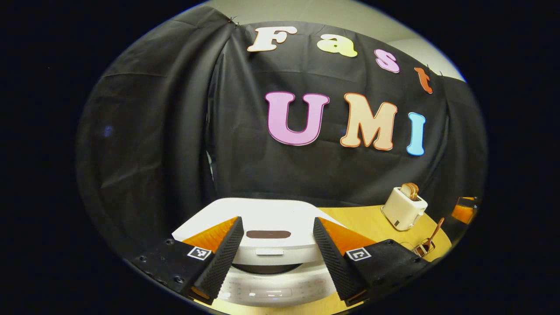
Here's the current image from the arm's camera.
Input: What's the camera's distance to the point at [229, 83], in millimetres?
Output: 587 mm
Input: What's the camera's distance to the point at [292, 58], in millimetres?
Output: 544 mm
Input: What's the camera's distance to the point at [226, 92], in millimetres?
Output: 594 mm
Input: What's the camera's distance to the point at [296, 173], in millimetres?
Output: 683 mm
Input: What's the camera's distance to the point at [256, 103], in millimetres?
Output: 622 mm
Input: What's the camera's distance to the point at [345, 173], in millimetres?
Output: 649 mm
